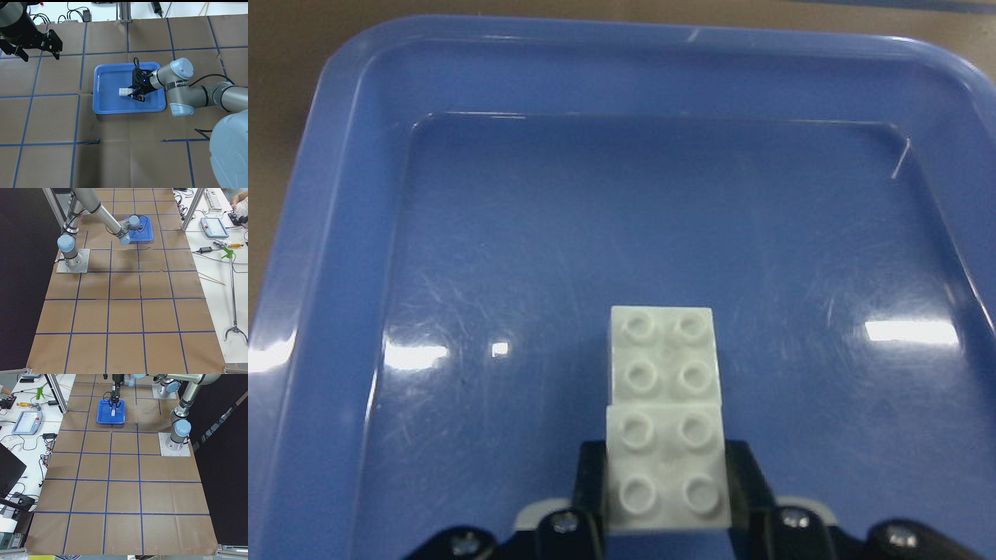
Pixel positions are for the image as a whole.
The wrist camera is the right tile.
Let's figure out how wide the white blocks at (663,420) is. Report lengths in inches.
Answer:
About 1.3 in
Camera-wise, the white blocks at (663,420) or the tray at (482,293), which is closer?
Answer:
The white blocks
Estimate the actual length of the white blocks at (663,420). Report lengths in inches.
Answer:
About 2.5 in
